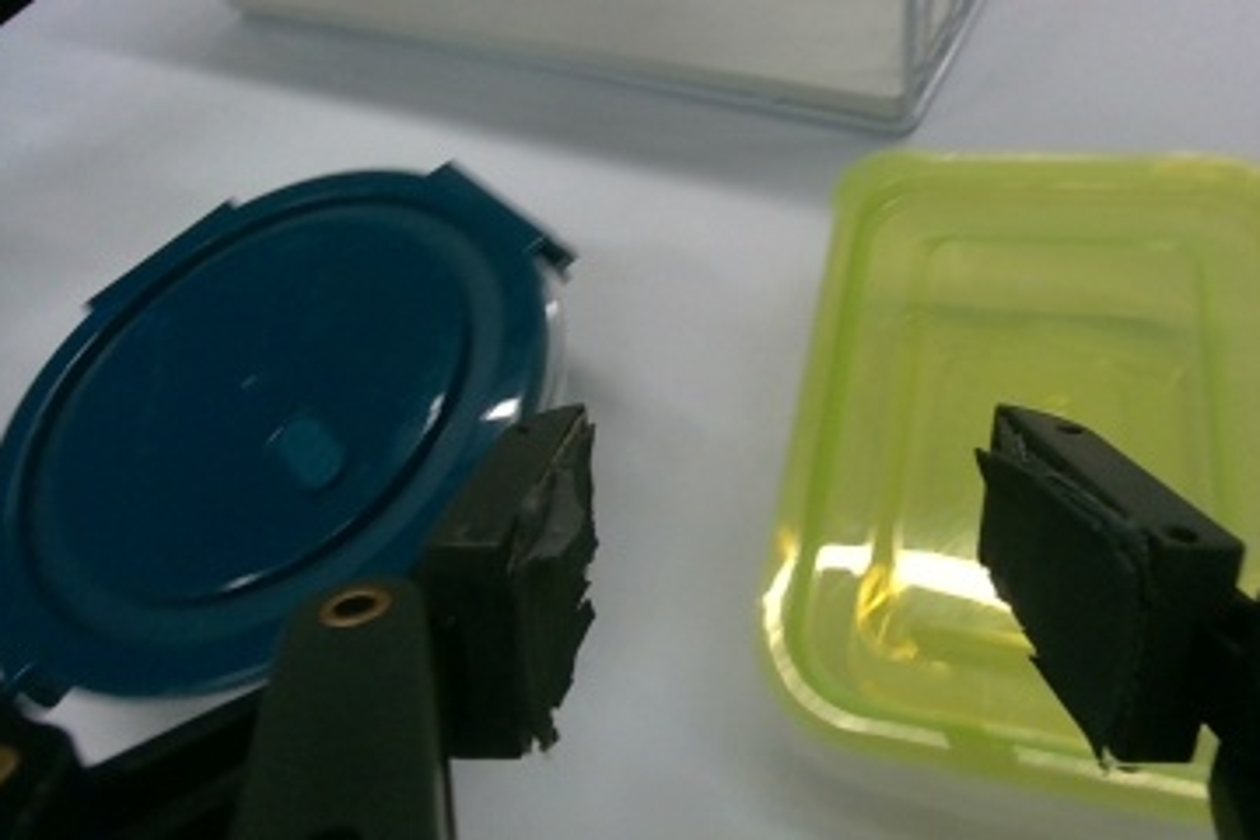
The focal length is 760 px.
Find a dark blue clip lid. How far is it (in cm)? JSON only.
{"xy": [288, 379], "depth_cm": 19.2}
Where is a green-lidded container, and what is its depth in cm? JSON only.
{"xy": [1104, 288], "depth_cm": 23.5}
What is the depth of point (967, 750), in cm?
17.9
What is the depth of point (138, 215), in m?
0.353
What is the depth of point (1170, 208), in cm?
24.3
